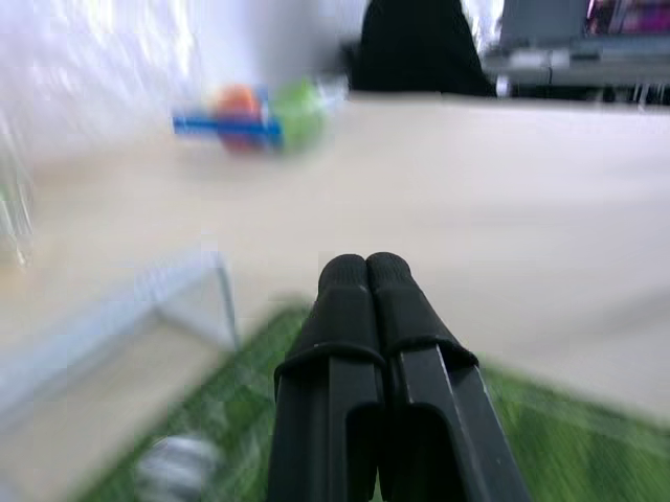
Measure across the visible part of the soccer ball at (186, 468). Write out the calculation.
True size ≈ 3.2 cm
Edges: (135, 468), (218, 468)
Size in pixels = 218 − 135 = 83 px
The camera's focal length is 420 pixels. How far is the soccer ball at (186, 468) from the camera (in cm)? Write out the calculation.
Distance = focal length × true size ÷ size in pixels = 420 × 3.2 ÷ 83 = 16.2 cm
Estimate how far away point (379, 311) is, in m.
0.07
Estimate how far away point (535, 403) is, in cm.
16.7
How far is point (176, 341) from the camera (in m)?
0.21
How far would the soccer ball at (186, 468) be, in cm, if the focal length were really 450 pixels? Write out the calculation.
Distance = focal length × true size ÷ size in pixels = 450 × 3.2 ÷ 83 = 17.3 cm
